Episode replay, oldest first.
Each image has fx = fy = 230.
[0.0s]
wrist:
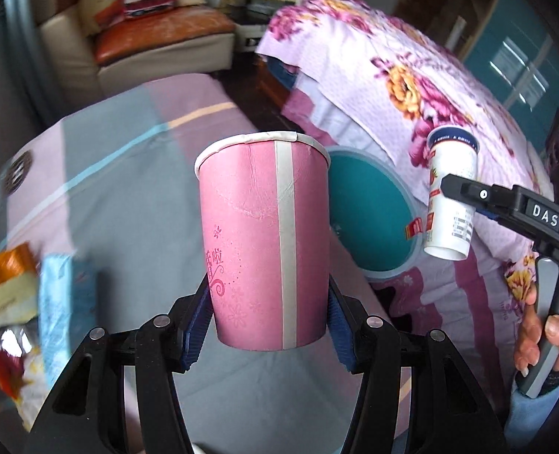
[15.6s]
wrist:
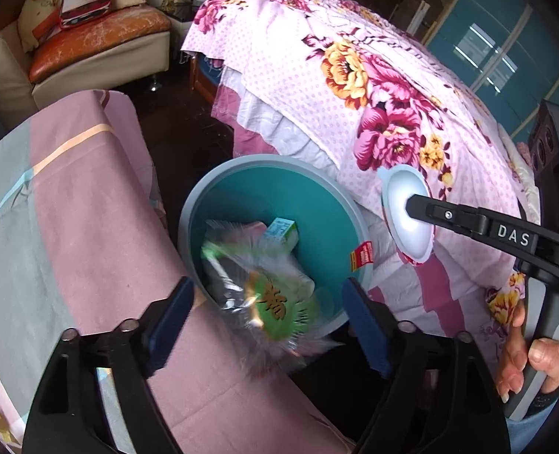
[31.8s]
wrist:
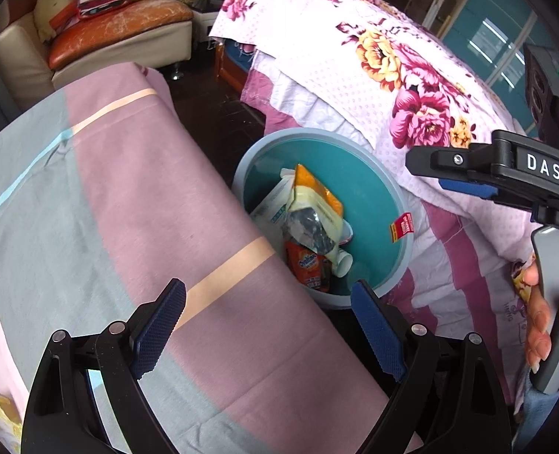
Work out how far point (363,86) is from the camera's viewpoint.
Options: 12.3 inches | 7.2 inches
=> 12.3 inches
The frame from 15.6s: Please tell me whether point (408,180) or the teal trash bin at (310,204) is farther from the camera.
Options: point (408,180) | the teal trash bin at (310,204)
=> the teal trash bin at (310,204)
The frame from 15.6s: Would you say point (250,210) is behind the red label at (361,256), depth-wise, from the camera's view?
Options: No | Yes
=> Yes
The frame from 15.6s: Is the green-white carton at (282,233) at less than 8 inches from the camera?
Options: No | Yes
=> No
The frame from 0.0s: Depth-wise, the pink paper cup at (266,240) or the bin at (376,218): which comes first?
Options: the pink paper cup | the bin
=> the pink paper cup
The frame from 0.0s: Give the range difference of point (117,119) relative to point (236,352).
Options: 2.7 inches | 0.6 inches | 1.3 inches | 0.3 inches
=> 2.7 inches
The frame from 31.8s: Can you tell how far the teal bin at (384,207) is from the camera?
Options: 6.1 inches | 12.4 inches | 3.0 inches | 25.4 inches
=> 12.4 inches
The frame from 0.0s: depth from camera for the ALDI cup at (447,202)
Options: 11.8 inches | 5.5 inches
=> 5.5 inches
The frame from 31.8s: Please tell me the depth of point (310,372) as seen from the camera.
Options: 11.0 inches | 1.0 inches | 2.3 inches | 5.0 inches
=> 5.0 inches
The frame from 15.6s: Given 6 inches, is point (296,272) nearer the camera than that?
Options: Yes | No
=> No
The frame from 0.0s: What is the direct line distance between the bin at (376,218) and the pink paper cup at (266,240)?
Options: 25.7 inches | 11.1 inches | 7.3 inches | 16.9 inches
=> 16.9 inches
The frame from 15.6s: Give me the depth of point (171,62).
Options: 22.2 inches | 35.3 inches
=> 35.3 inches
